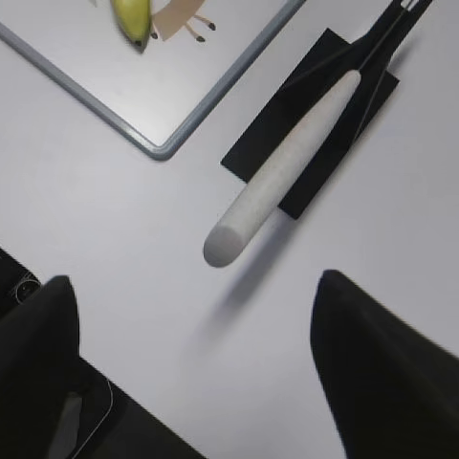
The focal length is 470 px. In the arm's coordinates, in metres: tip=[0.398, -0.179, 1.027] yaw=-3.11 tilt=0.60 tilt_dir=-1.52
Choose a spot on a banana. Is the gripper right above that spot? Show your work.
Banana: pixel (132, 13)
Going straight down, the gripper lands at: (197, 298)
Offset right in the image ~ -0.049 m
Offset up in the image ~ 0.219 m
Image right, in the arm's axes = (cos(yaw), sin(yaw)) = (cos(-3.11), sin(-3.11)) = (-1.000, -0.032)
Image up, in the arm's axes = (-sin(yaw), cos(yaw)) = (0.032, -1.000)
Move = offset right * image right + offset up * image up = -0.049 * (-1.000, -0.032) + 0.219 * (0.032, -1.000) = (0.056, -0.217) m
Goal = tip + move = (0.398, -0.179) + (0.056, -0.217) = (0.454, -0.396) m
Length of the move = sqrt(0.056**2 + (-0.217)**2) = 0.224 m
Lined up (within 0.02 m)? 0.224 >= 0.02, so no
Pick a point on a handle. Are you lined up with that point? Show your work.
Handle: pixel (279, 172)
Going straight down, the gripper lands at: (197, 298)
Offset right in the image ~ 0.041 m
Offset up in the image ~ 0.064 m
Image right, in the arm's axes = (cos(yaw), sin(yaw)) = (cos(-3.11), sin(-3.11)) = (-1.000, -0.032)
Image up, in the arm's axes = (-sin(yaw), cos(yaw)) = (0.032, -1.000)
Move = offset right * image right + offset up * image up = 0.041 * (-1.000, -0.032) + 0.064 * (0.032, -1.000) = (-0.039, -0.065) m
Goal = tip + move = (0.398, -0.179) + (-0.039, -0.065) = (0.359, -0.244) m
Length of the move = sqrt((-0.039)**2 + (-0.065)**2) = 0.076 m
Lined up (within 0.02 m)? 0.076 >= 0.02, so no
